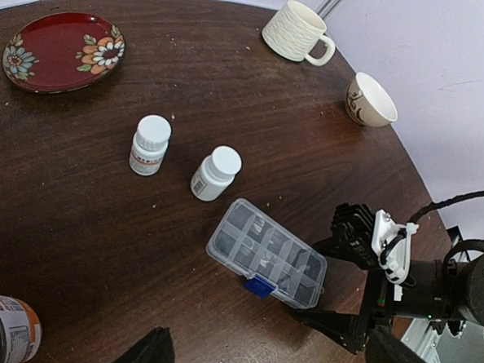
Input: In the wrist camera image, does the red floral plate located at (62,52) need to be moved right or left to be at the small white bottle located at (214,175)?
Output: right
Input: Picture the gripper moving 9 centimetres forward the way it points: would its fingertips end up past the blue latch? Yes or no?
Output: no
Input: Does the gripper lie to the right of the blue latch in the frame? Yes or no?
Output: yes
Input: Which direction in the image, down or up, should the red floral plate located at (62,52) be moved toward the blue latch?
Output: down
Input: Would moving the gripper ahead by 9 centimetres leave its fingertips short of the small white bottle? Yes or no?
Output: yes
